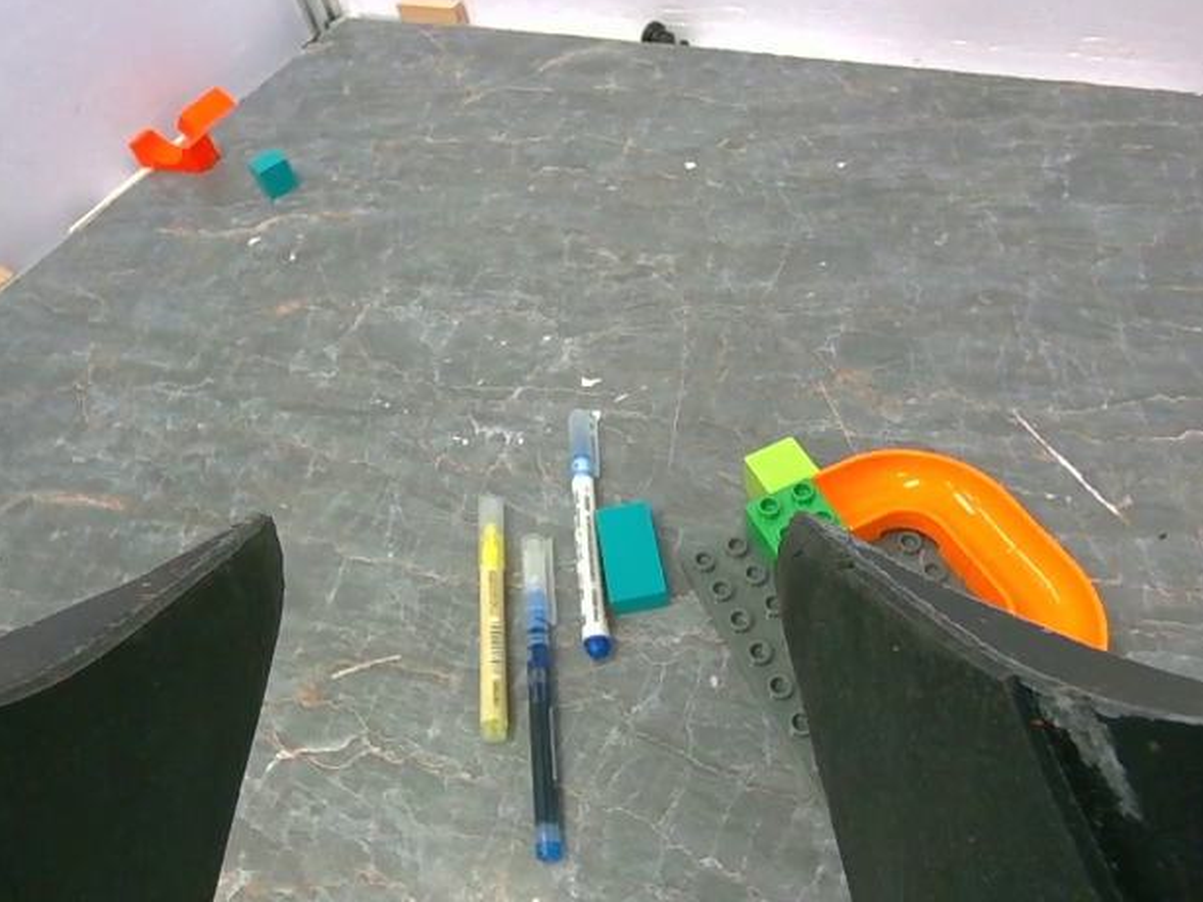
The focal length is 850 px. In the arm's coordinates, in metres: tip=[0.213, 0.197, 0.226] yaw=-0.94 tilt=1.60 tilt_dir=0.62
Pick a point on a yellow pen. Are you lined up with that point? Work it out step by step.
Yellow pen: pixel (492, 612)
Where the gripper would land if it went straight down: (661, 859)
Gap right in the picture ≈ -0.064 m
Gap up in the picture ≈ 0.102 m
Picture right, in the arm's axes = (cos(yaw), sin(yaw)) = (cos(-0.94), sin(-0.94)) = (0.590, -0.808)
Picture up, in the arm's axes = (-sin(yaw), cos(yaw)) = (0.808, 0.590)
Move = gap right * picture right + gap up * picture up = -0.064 * (0.590, -0.808) + 0.102 * (0.808, 0.590) = (0.045, 0.112) m
New position = tip + move = (0.213, 0.197) + (0.045, 0.112) = (0.258, 0.309) m
Length of the move = sqrt(0.045^2 + 0.112^2) = 0.121 m
Lined up (within 0.02 m)? 0.121 >= 0.02, so no
